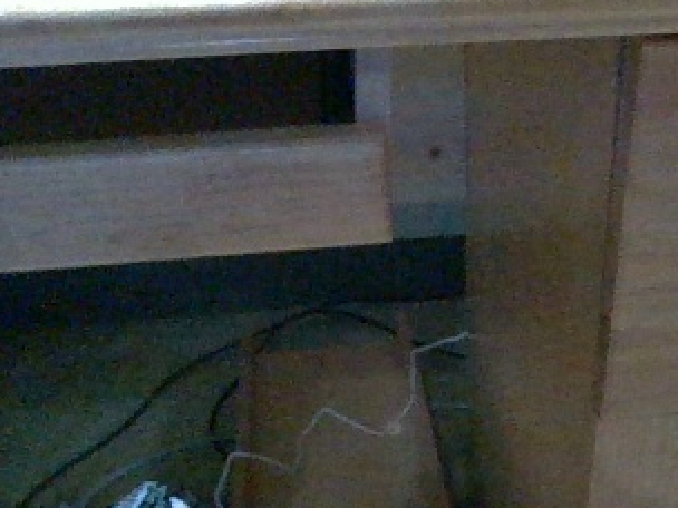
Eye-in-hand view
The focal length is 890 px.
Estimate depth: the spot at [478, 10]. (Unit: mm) 333 millimetres
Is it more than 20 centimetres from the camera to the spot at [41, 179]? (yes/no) yes
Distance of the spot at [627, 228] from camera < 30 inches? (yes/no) yes
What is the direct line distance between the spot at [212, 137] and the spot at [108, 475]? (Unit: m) 0.907 metres
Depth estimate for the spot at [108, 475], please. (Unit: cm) 117.6 centimetres
